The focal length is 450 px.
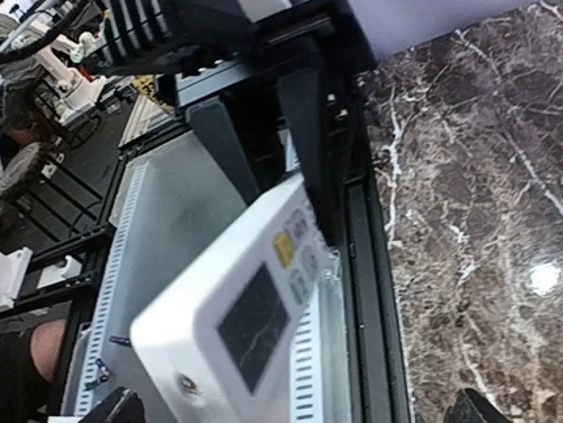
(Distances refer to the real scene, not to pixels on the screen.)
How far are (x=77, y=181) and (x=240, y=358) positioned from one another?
2.748 metres

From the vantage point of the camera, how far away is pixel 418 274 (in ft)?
1.536

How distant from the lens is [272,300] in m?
0.132

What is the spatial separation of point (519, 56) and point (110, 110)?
3.603ft

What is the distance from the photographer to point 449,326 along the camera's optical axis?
41.5cm

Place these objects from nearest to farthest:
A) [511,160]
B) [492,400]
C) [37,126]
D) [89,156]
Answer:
[492,400] < [511,160] < [89,156] < [37,126]

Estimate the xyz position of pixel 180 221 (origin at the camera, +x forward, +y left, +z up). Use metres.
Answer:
(0.727, 0.167, -0.018)

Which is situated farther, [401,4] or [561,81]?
[401,4]

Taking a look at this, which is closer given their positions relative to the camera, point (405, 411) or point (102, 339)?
point (405, 411)

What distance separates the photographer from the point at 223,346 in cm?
10.1

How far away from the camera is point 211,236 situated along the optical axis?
0.668 metres

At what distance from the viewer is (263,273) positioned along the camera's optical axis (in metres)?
0.132

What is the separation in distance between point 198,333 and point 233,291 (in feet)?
0.067

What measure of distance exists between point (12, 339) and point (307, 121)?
0.909m

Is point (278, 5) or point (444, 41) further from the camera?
point (444, 41)

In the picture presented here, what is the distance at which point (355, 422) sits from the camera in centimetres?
40.4

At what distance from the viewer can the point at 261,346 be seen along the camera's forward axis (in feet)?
0.380

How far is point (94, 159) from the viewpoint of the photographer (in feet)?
8.607

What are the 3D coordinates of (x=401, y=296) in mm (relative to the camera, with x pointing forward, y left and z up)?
(463, -127, -92)

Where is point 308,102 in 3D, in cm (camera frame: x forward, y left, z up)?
(17.9, -1.1, 4.4)

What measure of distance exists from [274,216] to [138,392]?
51.3cm

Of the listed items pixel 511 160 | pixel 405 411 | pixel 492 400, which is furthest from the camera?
pixel 511 160
